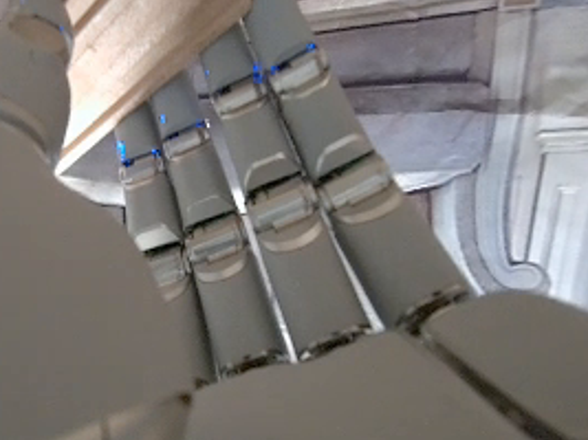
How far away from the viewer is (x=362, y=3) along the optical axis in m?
0.50

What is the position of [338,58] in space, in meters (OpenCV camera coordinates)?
(0.036, -0.143, 0.509)

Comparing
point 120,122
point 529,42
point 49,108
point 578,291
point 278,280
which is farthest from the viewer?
point 578,291

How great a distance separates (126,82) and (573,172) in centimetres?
44.2

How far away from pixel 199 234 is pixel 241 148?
2.2 cm

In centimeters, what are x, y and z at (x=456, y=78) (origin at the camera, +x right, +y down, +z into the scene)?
(13.2, -11.2, 48.4)

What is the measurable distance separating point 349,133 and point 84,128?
0.08 meters

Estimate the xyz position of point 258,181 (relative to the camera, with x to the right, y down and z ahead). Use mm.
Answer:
(-9, -8, 117)

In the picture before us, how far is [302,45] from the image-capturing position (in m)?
0.13

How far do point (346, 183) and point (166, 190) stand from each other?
0.157ft

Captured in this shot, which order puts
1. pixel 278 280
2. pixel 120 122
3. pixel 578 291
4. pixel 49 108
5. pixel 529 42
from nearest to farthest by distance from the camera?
pixel 49 108
pixel 278 280
pixel 120 122
pixel 529 42
pixel 578 291

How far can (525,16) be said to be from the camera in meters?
0.47

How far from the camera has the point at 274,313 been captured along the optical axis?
110mm

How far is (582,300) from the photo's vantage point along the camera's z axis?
0.52 m

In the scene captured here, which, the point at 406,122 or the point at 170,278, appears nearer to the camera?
the point at 170,278

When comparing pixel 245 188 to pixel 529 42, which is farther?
pixel 529 42

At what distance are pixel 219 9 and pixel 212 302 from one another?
6.8cm

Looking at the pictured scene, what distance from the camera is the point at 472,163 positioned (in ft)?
1.65

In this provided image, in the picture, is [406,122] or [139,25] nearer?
[139,25]

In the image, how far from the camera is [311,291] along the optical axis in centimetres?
10.5

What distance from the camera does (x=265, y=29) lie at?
12.9 centimetres

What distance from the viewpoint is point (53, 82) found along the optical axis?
0.283ft

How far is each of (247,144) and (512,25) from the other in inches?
16.37
